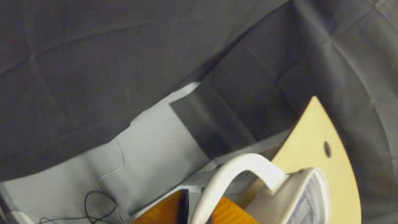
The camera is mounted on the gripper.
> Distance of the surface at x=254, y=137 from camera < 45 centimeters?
no
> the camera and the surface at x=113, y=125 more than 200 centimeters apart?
no
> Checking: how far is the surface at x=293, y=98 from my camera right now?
roughly 81.9 centimeters
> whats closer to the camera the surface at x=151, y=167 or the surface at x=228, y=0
the surface at x=228, y=0
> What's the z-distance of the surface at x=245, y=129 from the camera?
roughly 114.6 centimeters
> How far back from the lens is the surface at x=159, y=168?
roughly 103.1 centimeters
